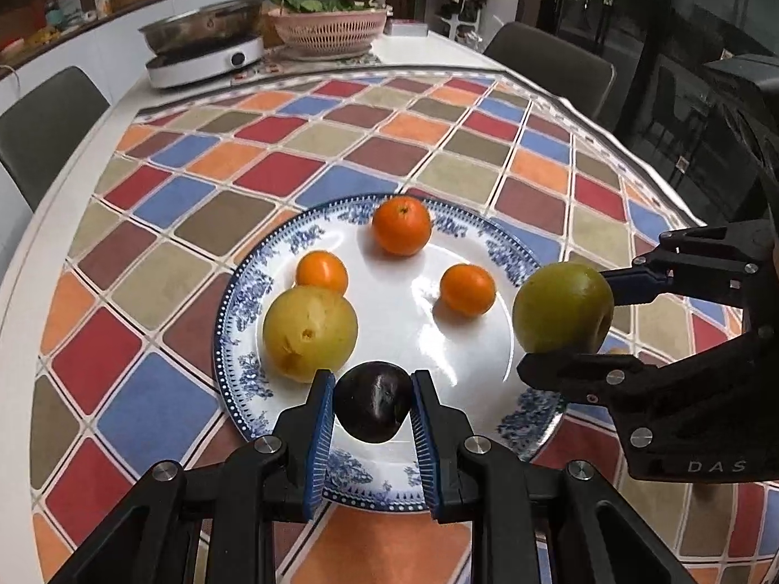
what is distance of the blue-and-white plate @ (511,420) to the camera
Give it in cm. 16.5 centimetres
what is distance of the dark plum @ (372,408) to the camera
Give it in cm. 10.1 centimetres
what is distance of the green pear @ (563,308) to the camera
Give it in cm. 12.0 centimetres
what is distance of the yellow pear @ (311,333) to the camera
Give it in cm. 15.3 centimetres
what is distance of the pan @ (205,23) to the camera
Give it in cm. 41.1 centimetres
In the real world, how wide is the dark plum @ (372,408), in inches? 1.0 inches
